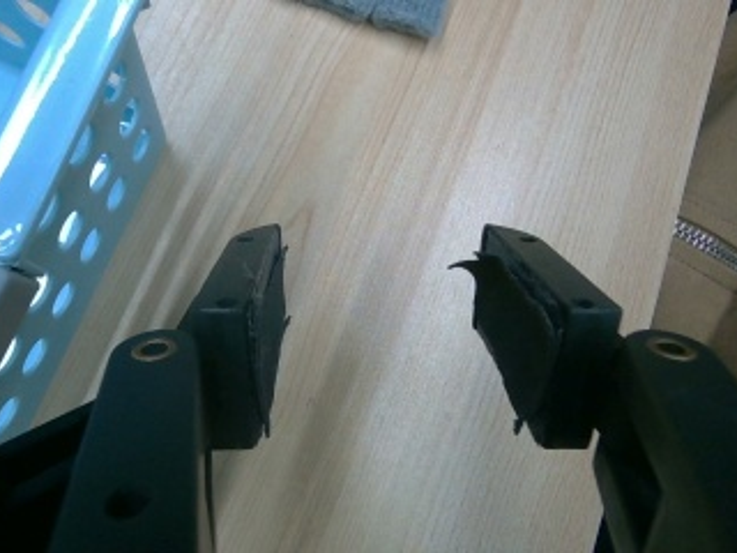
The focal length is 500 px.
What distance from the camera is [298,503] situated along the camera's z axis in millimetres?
144

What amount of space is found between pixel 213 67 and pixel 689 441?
0.533ft

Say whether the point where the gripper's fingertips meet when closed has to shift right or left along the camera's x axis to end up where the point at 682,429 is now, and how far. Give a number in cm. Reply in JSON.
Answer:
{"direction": "right", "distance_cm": 3.1}

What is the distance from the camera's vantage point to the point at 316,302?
0.511 feet

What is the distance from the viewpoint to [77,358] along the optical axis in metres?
0.138

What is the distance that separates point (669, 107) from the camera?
19.7cm

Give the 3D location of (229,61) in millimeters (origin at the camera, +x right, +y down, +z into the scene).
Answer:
(-47, -72, 164)

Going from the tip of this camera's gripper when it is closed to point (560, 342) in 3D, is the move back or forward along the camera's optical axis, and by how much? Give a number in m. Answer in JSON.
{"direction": "back", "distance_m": 0.036}

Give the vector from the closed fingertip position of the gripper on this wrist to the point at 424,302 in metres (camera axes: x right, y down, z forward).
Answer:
(0.013, 0.007, 0.051)

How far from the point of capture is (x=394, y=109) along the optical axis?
0.567ft

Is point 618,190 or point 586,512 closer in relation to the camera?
point 586,512

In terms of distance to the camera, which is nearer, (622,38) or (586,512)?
(586,512)

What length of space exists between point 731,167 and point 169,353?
0.241m

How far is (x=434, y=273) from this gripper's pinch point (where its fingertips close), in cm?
5.6

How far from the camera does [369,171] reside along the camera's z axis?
6.58 inches

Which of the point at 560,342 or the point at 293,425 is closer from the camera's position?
the point at 560,342

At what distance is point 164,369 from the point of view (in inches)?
2.73

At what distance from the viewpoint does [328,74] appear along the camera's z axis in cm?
17.0

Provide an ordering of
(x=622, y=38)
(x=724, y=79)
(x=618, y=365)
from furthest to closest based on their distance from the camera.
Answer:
(x=724, y=79), (x=622, y=38), (x=618, y=365)

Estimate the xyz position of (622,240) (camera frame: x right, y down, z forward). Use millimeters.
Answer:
(91, -13, 182)

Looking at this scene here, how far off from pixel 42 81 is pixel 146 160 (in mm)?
72

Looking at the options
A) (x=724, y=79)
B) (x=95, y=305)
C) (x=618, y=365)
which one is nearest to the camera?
(x=618, y=365)

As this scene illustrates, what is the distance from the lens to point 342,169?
165mm

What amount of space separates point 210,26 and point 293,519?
159 millimetres

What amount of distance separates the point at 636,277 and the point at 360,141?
0.108m

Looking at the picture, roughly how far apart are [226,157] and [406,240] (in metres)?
0.064

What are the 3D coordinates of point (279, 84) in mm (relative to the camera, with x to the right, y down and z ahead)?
(-30, -64, 166)
